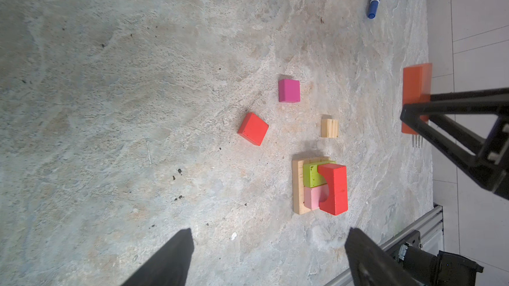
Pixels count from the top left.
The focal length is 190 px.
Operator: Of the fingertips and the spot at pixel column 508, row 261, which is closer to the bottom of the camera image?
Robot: the spot at pixel column 508, row 261
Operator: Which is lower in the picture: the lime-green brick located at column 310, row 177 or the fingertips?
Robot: the fingertips
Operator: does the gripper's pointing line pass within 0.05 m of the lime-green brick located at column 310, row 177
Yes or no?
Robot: no
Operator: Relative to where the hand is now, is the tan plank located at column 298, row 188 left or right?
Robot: right
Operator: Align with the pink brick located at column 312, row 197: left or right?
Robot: right
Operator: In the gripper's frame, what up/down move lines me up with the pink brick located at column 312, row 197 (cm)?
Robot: 12.6 cm down
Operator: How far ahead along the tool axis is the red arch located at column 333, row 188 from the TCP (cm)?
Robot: roughly 14.1 cm
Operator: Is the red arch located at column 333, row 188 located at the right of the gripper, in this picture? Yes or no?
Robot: yes
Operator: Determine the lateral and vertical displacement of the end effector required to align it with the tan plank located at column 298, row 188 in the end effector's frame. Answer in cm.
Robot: 4.5 cm right, 12.0 cm down
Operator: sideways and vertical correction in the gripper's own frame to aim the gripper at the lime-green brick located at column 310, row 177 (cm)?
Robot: 6.2 cm right, 10.0 cm down
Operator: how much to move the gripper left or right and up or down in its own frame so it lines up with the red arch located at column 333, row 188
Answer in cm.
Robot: 9.0 cm right, 10.3 cm down
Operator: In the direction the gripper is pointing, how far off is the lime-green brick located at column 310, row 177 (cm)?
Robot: roughly 16.1 cm
